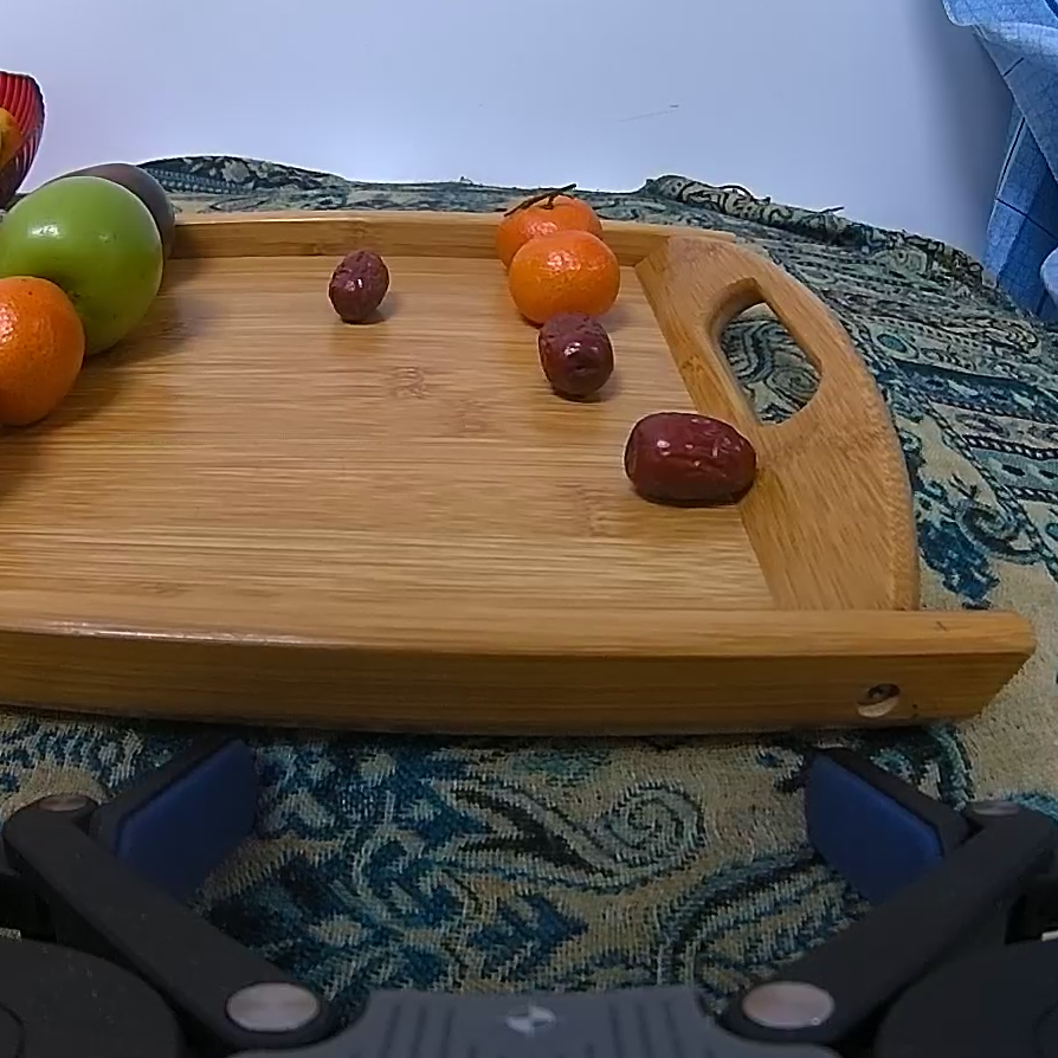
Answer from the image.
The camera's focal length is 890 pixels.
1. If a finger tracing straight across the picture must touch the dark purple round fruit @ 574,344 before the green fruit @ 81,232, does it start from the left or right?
right
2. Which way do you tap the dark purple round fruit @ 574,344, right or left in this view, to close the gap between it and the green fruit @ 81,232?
left
